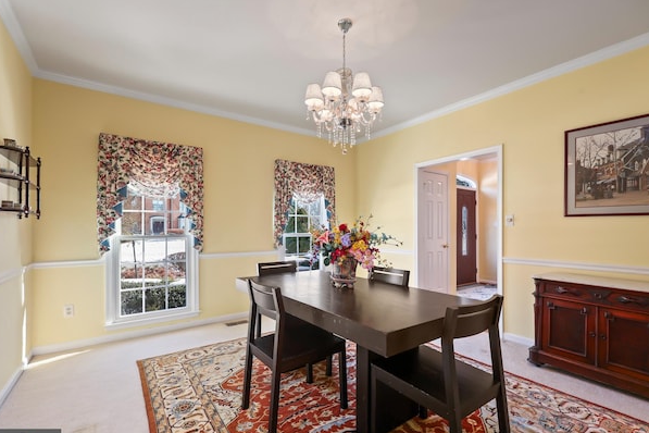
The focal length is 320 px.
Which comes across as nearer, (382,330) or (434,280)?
(382,330)

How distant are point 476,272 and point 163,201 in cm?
619

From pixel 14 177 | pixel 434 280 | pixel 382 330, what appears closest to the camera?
pixel 382 330

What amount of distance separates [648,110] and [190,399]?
168 inches

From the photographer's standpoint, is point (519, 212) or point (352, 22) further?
point (519, 212)

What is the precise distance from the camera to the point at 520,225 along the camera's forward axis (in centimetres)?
338

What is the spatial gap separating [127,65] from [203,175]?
140 centimetres

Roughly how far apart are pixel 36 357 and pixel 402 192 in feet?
15.2

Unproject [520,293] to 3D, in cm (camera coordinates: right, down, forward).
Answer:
(212, 83, 335)

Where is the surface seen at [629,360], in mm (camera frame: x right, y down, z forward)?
(2286, 1078, 2287)

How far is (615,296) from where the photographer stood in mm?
2359

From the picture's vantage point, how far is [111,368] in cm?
287

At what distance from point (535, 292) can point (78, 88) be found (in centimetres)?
501

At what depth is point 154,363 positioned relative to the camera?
2.92 metres

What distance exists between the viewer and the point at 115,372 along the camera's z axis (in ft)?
9.12

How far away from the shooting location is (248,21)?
2441mm

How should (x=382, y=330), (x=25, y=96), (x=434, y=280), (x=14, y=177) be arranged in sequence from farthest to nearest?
(x=434, y=280) → (x=25, y=96) → (x=14, y=177) → (x=382, y=330)

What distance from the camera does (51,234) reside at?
3.31m

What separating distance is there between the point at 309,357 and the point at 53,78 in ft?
12.3

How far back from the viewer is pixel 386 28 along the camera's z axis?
2485mm

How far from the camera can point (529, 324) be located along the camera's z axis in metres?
3.24

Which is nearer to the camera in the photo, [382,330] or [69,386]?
[382,330]

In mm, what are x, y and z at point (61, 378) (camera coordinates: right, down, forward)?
(-2195, 1352, 2699)
